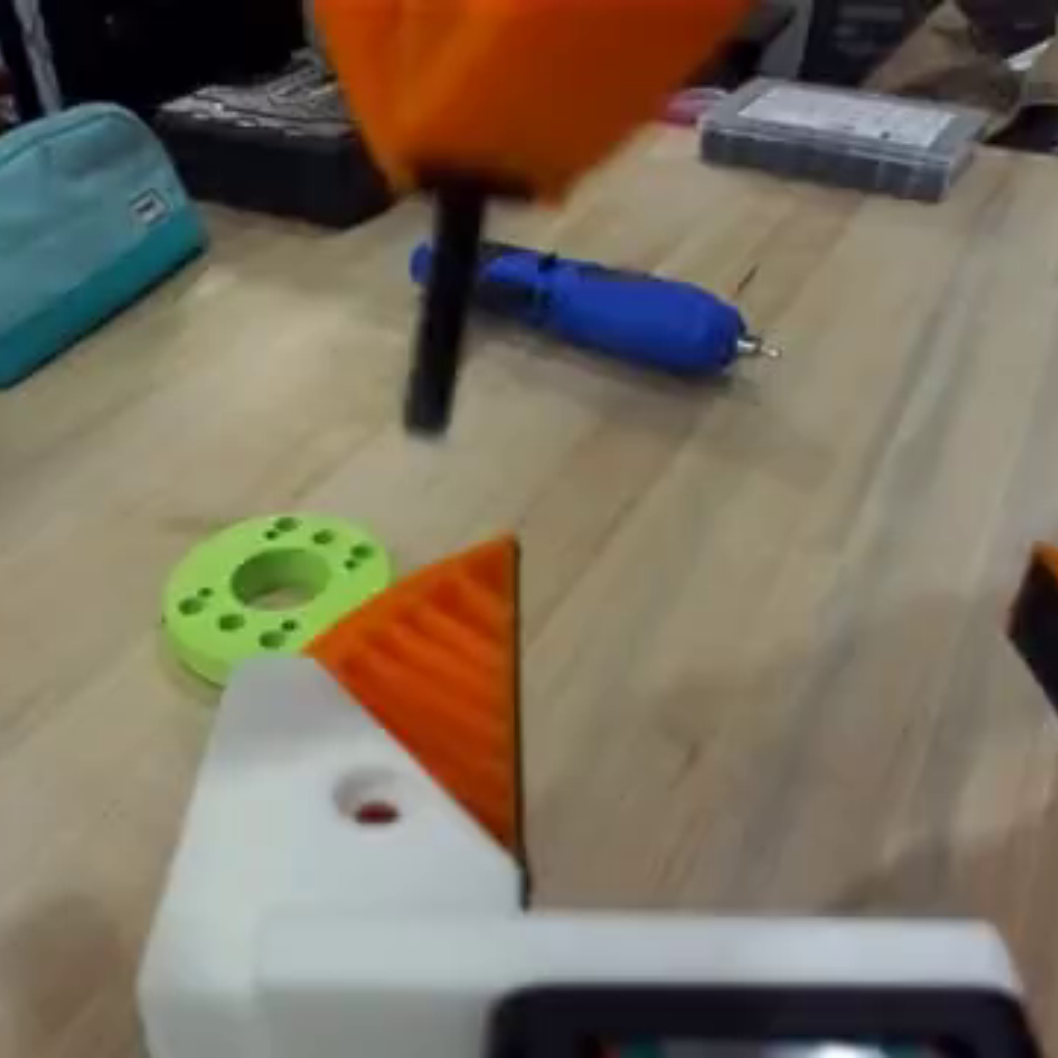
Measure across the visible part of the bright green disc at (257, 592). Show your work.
Real size ≈ 8.9 cm
Edges: (168, 637), (373, 534)
Apparent size = √((373 - 168)² + (637 - 534)²) = 229 px
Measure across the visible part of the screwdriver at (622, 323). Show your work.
Real size ≈ 4.5 cm
Edges: (615, 357), (634, 274)
Apparent size = √((634 - 615)² + (357 - 274)²) = 85 px
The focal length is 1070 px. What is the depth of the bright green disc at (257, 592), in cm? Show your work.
Depth = focal length · real size / apparent size = 1070 · 8.9 / 229 = 41.6 cm
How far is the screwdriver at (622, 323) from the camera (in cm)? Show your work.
Depth = focal length · real size / apparent size = 1070 · 4.5 / 85 = 56.6 cm
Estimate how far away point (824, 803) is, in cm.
35.7
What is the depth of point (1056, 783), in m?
0.363
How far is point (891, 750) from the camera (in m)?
0.374
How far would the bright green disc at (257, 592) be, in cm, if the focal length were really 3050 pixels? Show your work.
Depth = focal length · real size / apparent size = 3050 · 8.9 / 229 = 118.5 cm
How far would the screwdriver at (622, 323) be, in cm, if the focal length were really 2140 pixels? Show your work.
Depth = focal length · real size / apparent size = 2140 · 4.5 / 85 = 113.3 cm
